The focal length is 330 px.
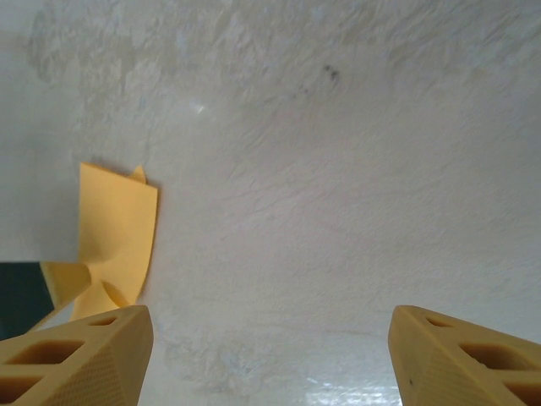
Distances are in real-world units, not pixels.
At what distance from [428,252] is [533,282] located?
4.1cm

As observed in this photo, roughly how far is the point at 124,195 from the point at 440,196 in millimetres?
232

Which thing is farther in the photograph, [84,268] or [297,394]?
[84,268]

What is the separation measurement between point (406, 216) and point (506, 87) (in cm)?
6.9

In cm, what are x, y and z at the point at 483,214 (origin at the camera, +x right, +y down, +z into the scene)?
(9.5, 0.6, 14.6)

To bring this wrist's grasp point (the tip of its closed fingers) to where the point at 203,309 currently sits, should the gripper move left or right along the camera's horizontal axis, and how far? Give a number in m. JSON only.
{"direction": "left", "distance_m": 0.047}

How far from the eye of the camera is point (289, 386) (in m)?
0.202

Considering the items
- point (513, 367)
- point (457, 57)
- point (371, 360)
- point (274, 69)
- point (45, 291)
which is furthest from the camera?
point (45, 291)

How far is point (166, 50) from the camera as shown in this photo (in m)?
0.243

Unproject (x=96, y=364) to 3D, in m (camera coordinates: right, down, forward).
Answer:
(-0.035, 0.033, 0.067)

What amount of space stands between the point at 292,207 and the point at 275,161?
0.029 m

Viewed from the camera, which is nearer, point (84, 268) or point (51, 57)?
point (84, 268)

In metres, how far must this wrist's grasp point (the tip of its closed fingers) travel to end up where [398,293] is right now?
0.098

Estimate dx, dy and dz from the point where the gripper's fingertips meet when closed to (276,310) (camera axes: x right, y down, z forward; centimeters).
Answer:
(0.4, 3.4, 11.1)

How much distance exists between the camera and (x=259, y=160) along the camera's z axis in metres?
0.206

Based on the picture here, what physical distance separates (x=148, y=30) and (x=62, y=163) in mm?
162

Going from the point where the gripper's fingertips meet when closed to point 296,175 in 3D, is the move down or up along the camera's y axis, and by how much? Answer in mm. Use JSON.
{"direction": "up", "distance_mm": 49}

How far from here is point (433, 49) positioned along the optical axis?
15.3 cm

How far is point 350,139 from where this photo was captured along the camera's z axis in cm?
17.6

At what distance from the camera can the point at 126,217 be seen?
0.903 ft

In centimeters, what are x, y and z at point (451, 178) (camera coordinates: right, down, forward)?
(8.4, -1.1, 15.2)

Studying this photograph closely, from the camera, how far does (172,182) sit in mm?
246

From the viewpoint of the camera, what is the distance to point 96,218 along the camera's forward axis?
29.6 cm

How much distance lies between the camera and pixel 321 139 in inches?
7.25

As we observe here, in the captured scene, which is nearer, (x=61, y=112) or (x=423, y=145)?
(x=423, y=145)

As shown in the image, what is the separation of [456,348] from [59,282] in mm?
260

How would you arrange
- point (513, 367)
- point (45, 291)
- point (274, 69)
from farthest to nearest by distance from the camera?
point (45, 291)
point (274, 69)
point (513, 367)
